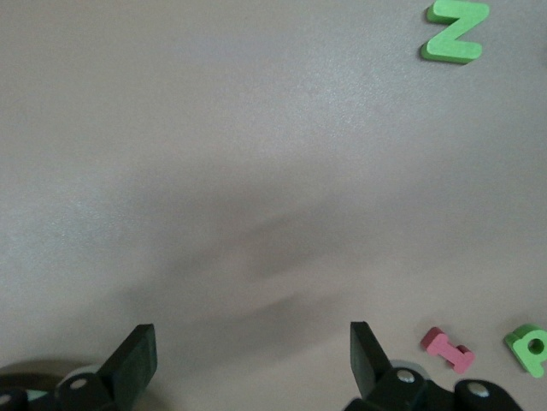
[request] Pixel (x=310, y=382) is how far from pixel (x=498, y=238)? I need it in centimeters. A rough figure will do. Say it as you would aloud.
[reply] sixteen centimetres
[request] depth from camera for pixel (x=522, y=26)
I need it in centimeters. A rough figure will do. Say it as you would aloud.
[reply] nineteen centimetres
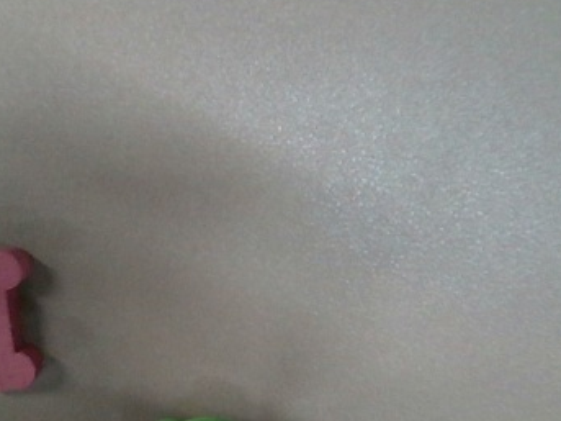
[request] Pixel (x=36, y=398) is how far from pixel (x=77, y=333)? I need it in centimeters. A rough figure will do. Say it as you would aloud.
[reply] two centimetres
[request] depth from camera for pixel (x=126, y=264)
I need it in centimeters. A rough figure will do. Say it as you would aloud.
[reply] fifteen centimetres
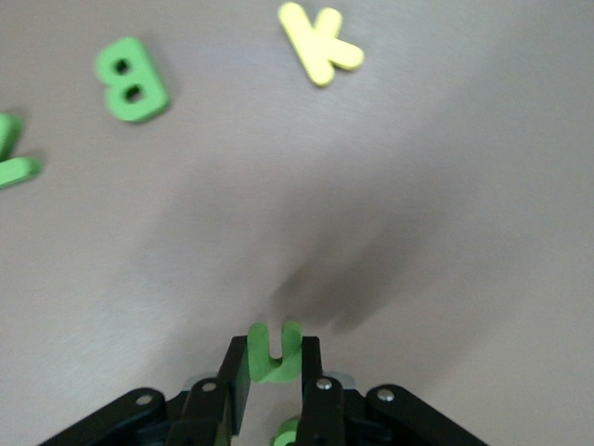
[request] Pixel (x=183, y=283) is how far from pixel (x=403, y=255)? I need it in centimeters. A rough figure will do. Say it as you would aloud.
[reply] eleven centimetres
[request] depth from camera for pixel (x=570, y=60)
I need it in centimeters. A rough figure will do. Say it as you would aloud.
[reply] fifteen centimetres
